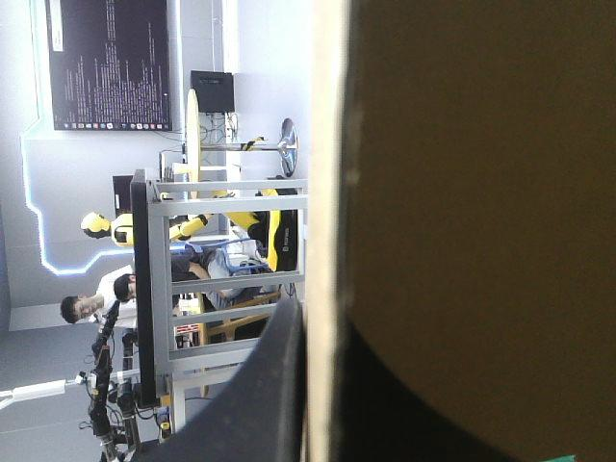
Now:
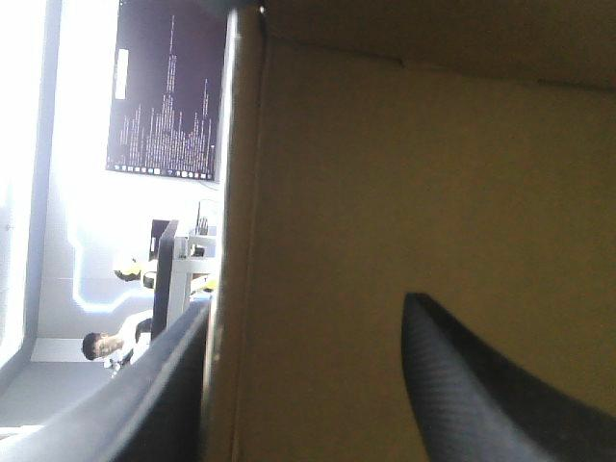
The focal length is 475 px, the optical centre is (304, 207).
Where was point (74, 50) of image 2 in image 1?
[0, 0]
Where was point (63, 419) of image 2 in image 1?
on the gripper
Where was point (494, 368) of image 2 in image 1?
on the gripper
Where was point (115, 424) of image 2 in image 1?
on the gripper
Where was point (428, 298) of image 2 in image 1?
on the gripper
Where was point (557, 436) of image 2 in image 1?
on the gripper
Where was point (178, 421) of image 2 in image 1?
on the gripper
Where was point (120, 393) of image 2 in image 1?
on the gripper
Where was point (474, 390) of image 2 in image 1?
on the gripper
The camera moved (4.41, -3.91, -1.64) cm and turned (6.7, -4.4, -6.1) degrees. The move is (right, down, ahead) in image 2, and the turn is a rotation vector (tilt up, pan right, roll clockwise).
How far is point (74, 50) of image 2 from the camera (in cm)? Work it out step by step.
Match in image 1: (0, 0)
Lens distortion: small
Corrected for the turn = (0, 0) rotated by (-6.7, 4.4, 6.1) degrees = (79, 44)
Disparity in y = 44 - 50 = -6 px, too small to triangulate
Estimated depth ≈ 345.1 cm
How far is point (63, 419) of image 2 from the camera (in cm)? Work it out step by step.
Match in image 1: it moves with the camera, so can't triangulate
Estimated depth ≈ 7.1 cm
